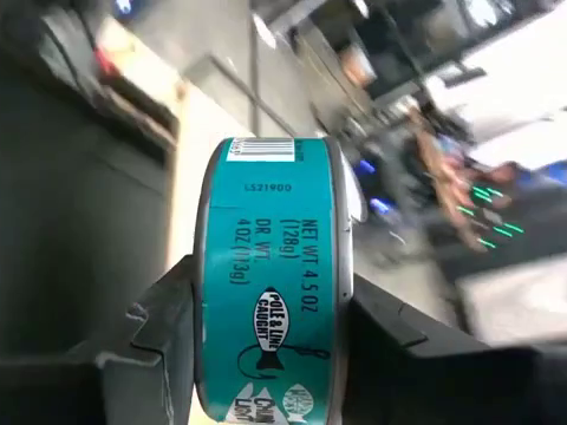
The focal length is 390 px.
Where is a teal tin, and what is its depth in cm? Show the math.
Position in the image: (273, 278)
Edges: (195, 281), (352, 281)
Size in pixels = 352 - 195 = 157 px
True size ≈ 3.2 cm
Depth = focal length × true size / size in pixels = 390 × 3.2 / 157 = 7.9 cm
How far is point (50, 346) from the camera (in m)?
0.315
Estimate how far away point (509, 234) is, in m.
3.561
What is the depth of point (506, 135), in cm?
369.0
